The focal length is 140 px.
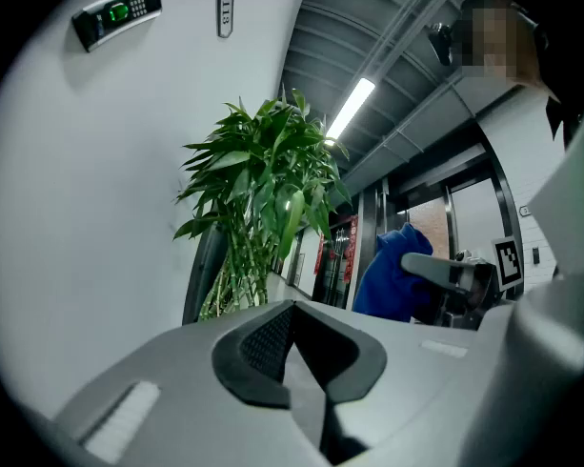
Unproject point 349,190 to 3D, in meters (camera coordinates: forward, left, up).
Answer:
(3.181, -1.345, 1.022)

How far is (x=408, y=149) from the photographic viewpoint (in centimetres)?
160.7

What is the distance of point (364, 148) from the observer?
226.1cm

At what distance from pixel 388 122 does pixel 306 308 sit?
8.848ft

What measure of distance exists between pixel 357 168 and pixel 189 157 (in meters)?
2.70

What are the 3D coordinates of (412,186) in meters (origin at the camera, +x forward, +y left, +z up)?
(2.002, -2.100, 0.816)

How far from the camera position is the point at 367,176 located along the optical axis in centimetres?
255.1

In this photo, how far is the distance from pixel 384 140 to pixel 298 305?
253.3cm

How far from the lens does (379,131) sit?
1821mm

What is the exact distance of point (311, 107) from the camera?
1735 millimetres

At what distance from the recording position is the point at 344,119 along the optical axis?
1.64 meters

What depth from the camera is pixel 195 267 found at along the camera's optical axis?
82.0 cm

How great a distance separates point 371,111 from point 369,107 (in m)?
0.07

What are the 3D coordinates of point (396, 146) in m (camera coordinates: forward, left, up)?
(1.653, -1.547, 1.285)

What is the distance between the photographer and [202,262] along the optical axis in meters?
0.85

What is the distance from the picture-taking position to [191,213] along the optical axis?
640mm
